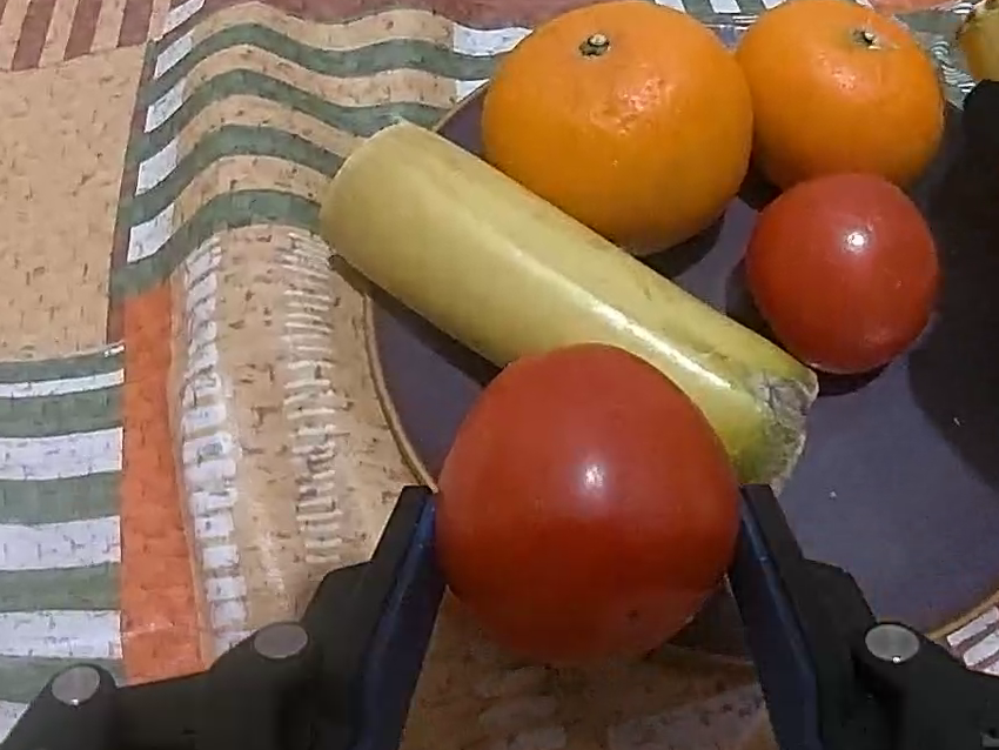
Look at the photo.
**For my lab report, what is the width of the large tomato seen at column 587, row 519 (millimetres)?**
About 45 millimetres.

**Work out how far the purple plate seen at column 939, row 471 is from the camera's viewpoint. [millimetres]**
That's 157 millimetres.

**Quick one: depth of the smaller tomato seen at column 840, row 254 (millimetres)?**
Somewhere near 149 millimetres.

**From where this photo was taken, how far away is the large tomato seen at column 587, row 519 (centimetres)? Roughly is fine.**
Somewhere near 9 centimetres.

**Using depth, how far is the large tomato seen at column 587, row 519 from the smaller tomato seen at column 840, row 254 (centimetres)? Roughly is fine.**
They're about 9 centimetres apart.

